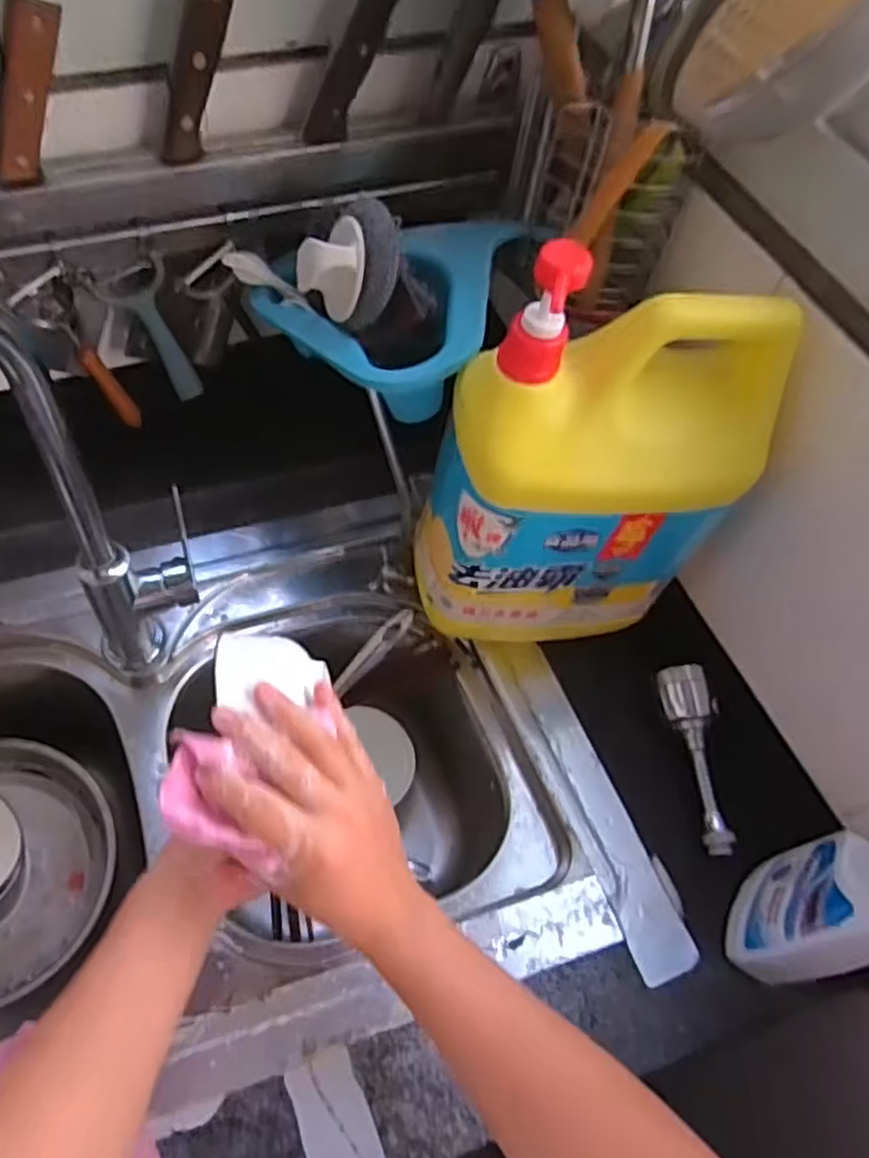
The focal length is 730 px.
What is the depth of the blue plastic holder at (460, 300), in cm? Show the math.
Opposite edges: (523, 225), (393, 420)
True span ≈ 18.7 cm
Span in pixels = √((523 - 393)² + (420 - 225)²) = 234 px
Distance = focal length · true span / span in pixels = 730 · 18.7 / 234 = 58.3 cm
